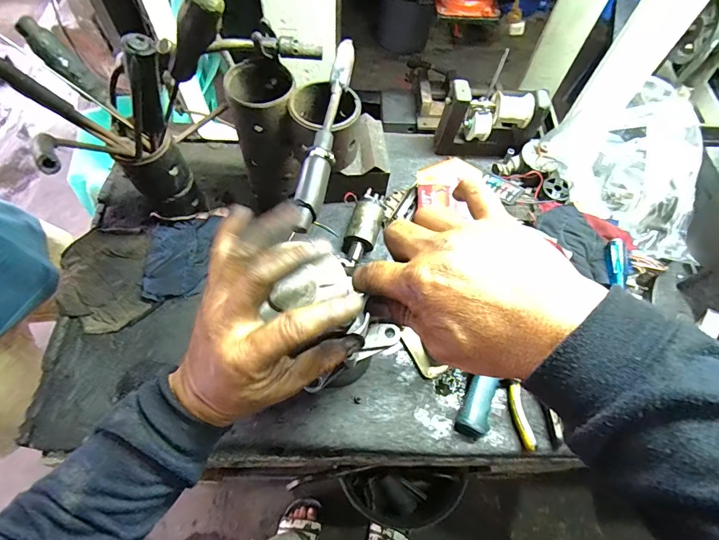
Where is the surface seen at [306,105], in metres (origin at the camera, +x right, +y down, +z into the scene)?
(-0.071, -0.221, 0.526)

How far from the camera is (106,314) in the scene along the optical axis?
0.583 metres

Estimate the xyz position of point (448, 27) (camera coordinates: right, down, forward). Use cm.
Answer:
(53.0, -143.8, 232.7)

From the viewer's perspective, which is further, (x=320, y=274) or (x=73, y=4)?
(x=73, y=4)

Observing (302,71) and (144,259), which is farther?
(302,71)

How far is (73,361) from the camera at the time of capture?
55.2cm

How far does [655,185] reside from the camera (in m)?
0.641

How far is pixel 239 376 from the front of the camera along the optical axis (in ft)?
0.783

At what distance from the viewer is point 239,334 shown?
0.241 metres

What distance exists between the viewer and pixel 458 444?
1.751 feet

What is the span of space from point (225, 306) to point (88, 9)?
2.170 metres

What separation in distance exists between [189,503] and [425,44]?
246.2 cm

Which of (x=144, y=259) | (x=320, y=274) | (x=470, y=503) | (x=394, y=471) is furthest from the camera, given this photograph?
(x=470, y=503)

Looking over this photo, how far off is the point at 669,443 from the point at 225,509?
1.314 metres

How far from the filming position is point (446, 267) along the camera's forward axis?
219 millimetres

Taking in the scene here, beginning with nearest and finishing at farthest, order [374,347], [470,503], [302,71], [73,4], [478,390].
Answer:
[374,347], [478,390], [302,71], [470,503], [73,4]

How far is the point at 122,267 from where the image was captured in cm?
60.9

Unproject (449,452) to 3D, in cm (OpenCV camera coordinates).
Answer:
(12.2, 24.7, 53.1)

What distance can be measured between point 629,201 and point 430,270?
617mm

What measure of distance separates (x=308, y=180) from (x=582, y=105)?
2.394 ft

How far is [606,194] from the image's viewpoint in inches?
27.39

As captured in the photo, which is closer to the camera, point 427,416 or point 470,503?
point 427,416

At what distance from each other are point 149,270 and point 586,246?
70.2 cm
